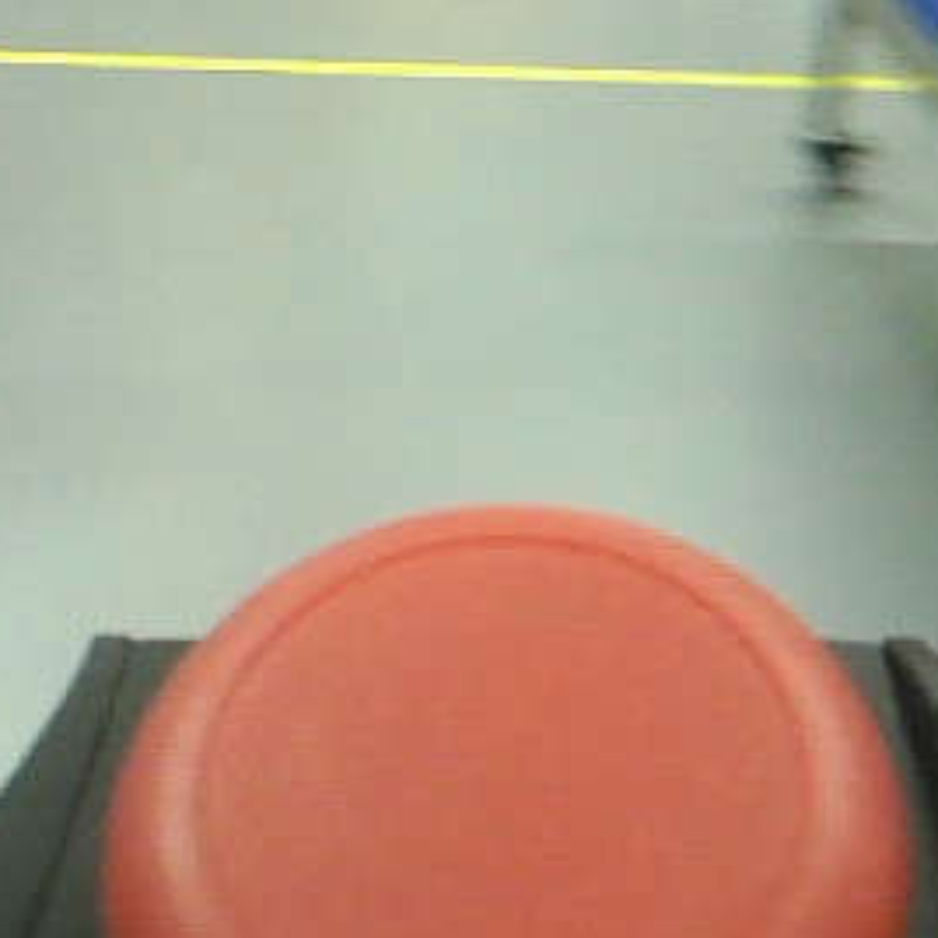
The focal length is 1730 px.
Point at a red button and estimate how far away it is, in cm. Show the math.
Position in the image: (509, 859)
Edges: (106, 854), (904, 854)
Span in the image = 904 - 106 = 798 px
Physical span ≈ 3.7 cm
Depth = focal length × physical span / span in the image = 1730 × 3.7 / 798 = 8.0 cm
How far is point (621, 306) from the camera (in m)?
2.414
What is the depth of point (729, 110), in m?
3.107
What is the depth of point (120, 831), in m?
0.082
